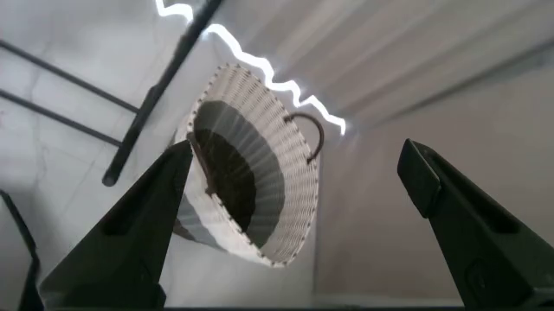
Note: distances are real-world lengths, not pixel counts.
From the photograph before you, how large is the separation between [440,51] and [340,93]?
0.507 metres

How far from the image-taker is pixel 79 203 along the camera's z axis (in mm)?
806

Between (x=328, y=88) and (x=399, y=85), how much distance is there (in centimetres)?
36.4

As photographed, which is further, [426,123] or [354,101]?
[354,101]

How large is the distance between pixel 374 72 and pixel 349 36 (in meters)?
0.255

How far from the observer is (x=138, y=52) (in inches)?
42.09

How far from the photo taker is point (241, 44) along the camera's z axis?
139.6cm

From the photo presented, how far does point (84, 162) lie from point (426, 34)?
137.2 cm

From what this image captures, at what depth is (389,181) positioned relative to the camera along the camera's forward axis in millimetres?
1166

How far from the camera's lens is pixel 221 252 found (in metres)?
1.013

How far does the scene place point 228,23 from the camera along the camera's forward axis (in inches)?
51.72

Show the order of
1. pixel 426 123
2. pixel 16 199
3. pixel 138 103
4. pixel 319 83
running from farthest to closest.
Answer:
1. pixel 319 83
2. pixel 426 123
3. pixel 138 103
4. pixel 16 199

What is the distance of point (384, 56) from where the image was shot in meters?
1.293

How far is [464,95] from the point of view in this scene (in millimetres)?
1142

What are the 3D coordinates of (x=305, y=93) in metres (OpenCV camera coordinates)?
(0.166, -0.352, 1.598)

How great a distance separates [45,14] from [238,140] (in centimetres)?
76.4

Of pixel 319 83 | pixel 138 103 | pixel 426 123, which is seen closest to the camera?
pixel 138 103

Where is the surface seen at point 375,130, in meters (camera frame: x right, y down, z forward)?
(0.495, -0.121, 1.392)

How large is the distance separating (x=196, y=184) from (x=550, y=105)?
1108 millimetres

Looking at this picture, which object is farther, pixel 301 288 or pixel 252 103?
pixel 301 288

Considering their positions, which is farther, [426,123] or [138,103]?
[426,123]

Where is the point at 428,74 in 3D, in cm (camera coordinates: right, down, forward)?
(74.0, -39.2, 134.7)

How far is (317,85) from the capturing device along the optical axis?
5.018 feet
